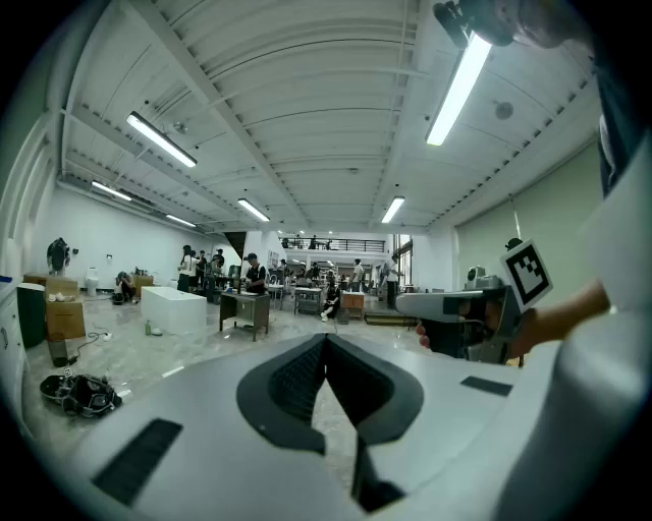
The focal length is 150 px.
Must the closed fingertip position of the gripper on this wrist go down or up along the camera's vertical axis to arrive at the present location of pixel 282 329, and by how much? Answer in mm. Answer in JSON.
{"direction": "down", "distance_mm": 1359}

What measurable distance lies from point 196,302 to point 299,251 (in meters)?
3.47

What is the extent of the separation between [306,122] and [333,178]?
1197 mm

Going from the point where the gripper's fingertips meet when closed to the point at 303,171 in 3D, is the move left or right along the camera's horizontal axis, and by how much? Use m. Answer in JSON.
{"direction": "left", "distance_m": 0.378}

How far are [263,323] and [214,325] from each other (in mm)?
1121

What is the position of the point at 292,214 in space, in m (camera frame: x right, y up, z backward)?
(-0.910, 1.353, -4.242)

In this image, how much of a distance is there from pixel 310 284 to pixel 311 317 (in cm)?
119.5

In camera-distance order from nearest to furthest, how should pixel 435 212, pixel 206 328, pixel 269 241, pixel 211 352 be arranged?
pixel 211 352, pixel 206 328, pixel 435 212, pixel 269 241

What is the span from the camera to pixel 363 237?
17.424 ft

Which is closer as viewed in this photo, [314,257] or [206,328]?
[206,328]

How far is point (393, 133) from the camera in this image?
4.885 ft

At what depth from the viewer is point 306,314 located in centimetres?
435.6

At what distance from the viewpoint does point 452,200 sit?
8.897ft

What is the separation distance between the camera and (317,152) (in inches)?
76.45

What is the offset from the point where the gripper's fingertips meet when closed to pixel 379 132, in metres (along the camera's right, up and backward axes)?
(0.673, 1.652, -1.401)

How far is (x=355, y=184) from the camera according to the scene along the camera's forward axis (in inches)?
106.84

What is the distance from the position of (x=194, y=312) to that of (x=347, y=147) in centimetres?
363.5

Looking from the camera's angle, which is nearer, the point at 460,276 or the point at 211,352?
the point at 211,352

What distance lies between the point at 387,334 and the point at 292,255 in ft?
12.36

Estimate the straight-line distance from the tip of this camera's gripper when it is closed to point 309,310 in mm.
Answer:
4683

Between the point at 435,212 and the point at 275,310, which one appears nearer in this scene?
the point at 435,212

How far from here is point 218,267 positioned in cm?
486.4

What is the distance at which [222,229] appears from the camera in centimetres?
484.9

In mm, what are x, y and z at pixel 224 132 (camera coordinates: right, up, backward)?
(-1324, 1708, -1453)

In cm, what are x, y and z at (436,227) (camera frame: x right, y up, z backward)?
(331.0, 100.1, -389.2)

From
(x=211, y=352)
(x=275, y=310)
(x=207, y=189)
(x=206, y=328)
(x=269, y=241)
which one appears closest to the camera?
(x=211, y=352)

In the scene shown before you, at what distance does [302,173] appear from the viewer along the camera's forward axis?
2457 mm
